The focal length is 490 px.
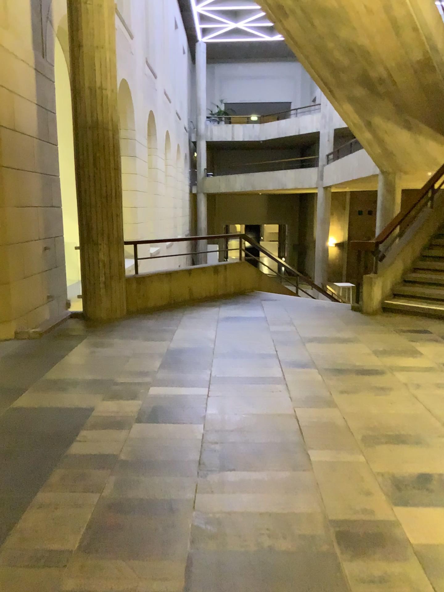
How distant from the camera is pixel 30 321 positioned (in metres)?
4.97

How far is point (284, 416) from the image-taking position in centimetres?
322

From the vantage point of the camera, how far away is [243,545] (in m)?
2.00

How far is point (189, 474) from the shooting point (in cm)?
253

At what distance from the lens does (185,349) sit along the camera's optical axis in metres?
4.74

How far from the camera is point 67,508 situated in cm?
223

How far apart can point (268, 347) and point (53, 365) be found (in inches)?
77.9

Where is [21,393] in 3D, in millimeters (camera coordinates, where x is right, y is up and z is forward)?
(-1466, -759, 3605)

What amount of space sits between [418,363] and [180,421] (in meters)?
2.30

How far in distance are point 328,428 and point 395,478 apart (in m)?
0.61

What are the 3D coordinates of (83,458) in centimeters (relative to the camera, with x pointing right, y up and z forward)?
(-75, -92, 268)

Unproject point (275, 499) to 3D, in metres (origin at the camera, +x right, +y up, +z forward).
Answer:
(0.25, -0.99, 2.31)

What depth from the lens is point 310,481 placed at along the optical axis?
246 centimetres

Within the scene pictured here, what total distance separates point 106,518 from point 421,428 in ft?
6.43

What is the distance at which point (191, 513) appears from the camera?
221 cm

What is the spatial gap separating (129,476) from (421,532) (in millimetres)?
1379

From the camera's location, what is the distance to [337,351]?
4602 mm

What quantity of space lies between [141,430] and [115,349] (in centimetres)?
183
